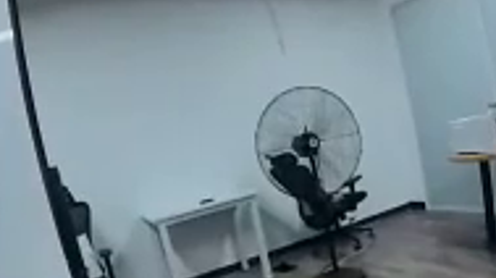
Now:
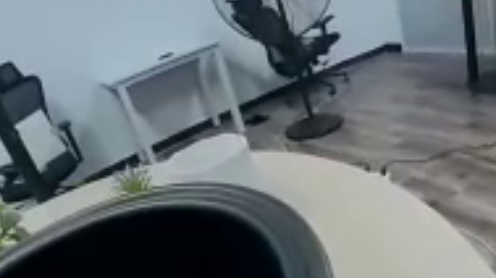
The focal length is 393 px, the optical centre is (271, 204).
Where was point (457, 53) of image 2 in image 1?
[477, 213]
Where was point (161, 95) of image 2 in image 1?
[197, 237]
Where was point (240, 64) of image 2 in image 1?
[273, 215]
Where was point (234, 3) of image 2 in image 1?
[273, 160]
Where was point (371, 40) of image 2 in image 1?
[396, 198]
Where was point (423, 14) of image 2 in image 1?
[445, 174]
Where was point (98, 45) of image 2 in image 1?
[145, 184]
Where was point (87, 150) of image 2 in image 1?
out of view
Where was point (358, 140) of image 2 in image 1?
out of view
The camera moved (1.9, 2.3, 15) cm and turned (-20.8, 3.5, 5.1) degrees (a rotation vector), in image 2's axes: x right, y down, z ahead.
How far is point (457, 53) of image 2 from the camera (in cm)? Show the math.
Match in image 1: (477, 213)
Lens distortion: too large to triangulate
Estimated depth ≈ 351.2 cm
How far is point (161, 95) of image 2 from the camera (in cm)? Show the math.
Match in image 1: (197, 237)
Lens distortion: small
Corrected for the turn = (197, 237) rotated by (20.8, -3.5, -5.1) degrees = (165, 99)
Shift in x = 165 − 161 = 4 px, too small to triangulate
Estimated depth ≈ 321.9 cm
